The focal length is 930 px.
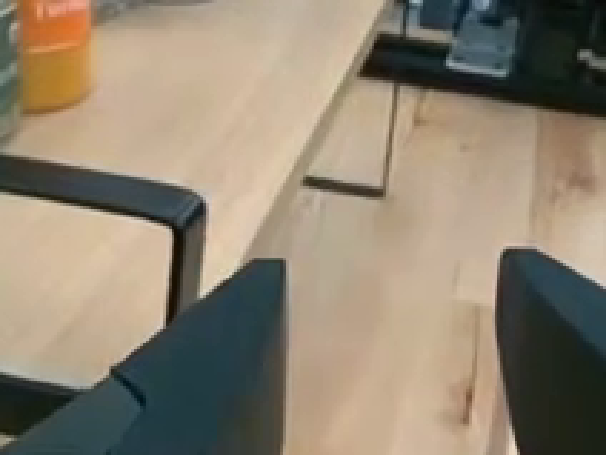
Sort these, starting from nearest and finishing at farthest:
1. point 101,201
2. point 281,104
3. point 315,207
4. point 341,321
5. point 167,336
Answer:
1. point 167,336
2. point 101,201
3. point 281,104
4. point 341,321
5. point 315,207

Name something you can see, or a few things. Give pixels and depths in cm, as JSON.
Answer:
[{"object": "shelf", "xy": [172, 98], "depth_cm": 27.3}]

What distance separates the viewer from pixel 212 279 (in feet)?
0.618

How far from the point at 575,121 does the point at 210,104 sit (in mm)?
512

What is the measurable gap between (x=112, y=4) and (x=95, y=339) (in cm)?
19.9

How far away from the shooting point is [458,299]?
0.469m

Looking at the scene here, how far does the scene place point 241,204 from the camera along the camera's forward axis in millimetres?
219

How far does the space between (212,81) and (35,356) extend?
14.9cm

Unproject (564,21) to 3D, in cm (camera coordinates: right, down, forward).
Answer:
(20.8, -16.4, 72.0)

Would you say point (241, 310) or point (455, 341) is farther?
point (455, 341)

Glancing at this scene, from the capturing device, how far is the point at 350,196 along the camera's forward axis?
0.564 metres

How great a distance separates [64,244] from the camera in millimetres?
195

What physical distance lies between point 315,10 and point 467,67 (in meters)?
0.397

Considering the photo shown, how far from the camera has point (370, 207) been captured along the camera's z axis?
0.554 meters

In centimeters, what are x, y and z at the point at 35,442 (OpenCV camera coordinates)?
(-1.9, 1.5, 6.6)

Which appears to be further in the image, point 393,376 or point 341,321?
point 341,321

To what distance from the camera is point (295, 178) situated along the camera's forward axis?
0.245m

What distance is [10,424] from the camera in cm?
15.3
